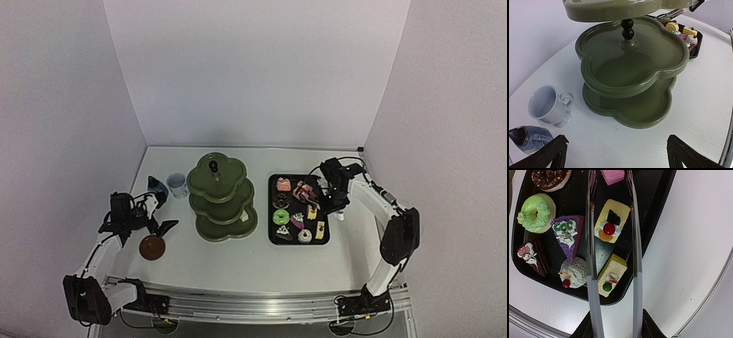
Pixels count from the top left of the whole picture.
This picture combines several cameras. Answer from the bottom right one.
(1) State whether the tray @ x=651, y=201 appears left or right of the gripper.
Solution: With respect to the fingers, the tray @ x=651, y=201 is located on the right.
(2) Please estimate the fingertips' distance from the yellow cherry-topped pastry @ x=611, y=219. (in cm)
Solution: From the end effector fingertips to the yellow cherry-topped pastry @ x=611, y=219 it is 10.2 centimeters.
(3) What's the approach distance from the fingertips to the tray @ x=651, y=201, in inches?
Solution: Looking down the gripper's axis, the fingertips are behind the tray @ x=651, y=201 by 5.4 inches.
